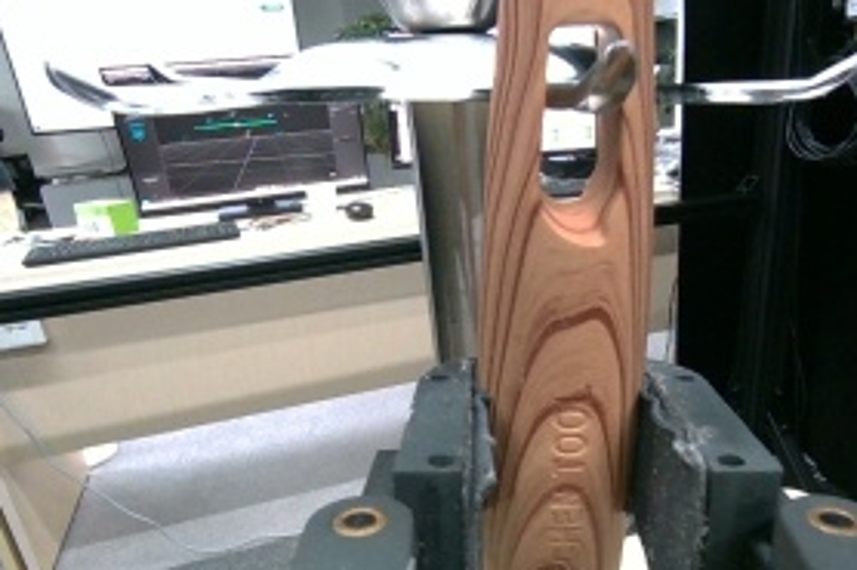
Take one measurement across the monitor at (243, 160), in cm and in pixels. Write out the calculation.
Physical size ~ 58.7 cm
Endpoints: (128, 170), (365, 151)
Size in the image = sqrt((365 - 128)**2 + (170 - 151)**2) = 238 px
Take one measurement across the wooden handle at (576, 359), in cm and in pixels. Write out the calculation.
Physical size ~ 2.4 cm
Endpoints: (479, 356), (642, 362)
Size in the image = sqrt((642 - 479)**2 + (362 - 356)**2) = 163 px
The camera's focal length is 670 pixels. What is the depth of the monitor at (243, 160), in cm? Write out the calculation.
Depth = focal length * physical size / size in the image = 670 * 58.7 / 238 = 165.2 cm
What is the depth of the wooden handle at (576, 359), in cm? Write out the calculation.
Depth = focal length * physical size / size in the image = 670 * 2.4 / 163 = 9.9 cm
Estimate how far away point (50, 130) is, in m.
3.665
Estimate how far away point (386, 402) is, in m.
2.361
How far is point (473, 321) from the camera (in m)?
0.123
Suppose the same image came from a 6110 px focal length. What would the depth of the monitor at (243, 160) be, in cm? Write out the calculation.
Depth = focal length * physical size / size in the image = 6110 * 58.7 / 238 = 1507.0 cm
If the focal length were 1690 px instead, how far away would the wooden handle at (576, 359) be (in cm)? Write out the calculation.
Depth = focal length * physical size / size in the image = 1690 * 2.4 / 163 = 24.9 cm
